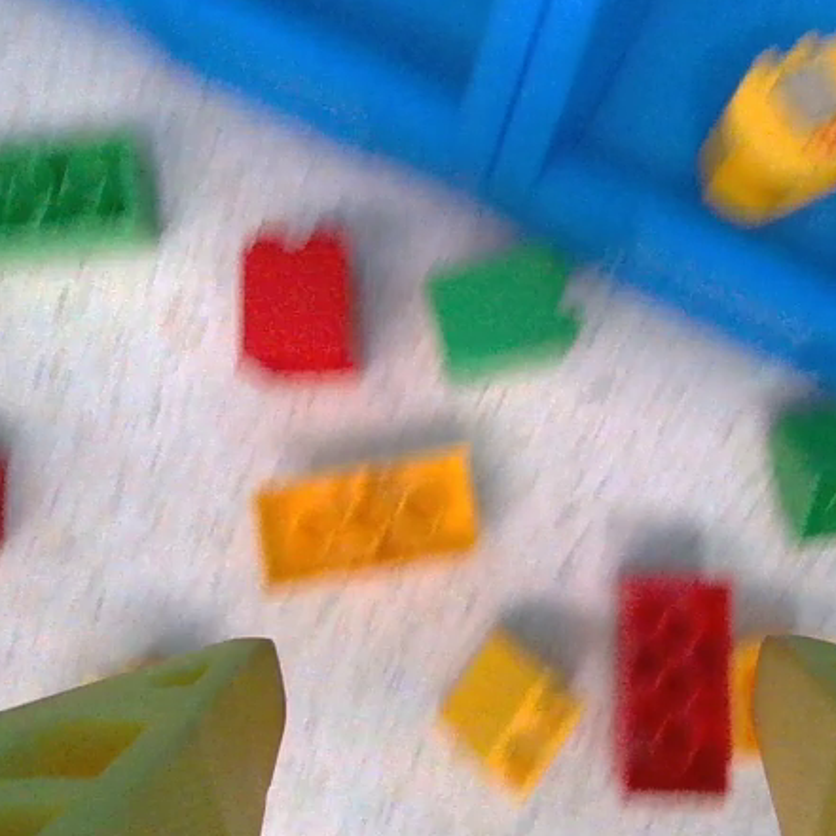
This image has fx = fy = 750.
Q: Suppose a gust pushed the red studded plastic brick at x=675, y=618 rightward in the camera's view. Would that bring it nearer to the yellow brick at x=387, y=514 side to side?
A: no
Q: To swap the yellow lego at x=510, y=713 and the red studded plastic brick at x=675, y=618, which way should someone at the camera slide the yellow lego at x=510, y=713, right or left?
A: right
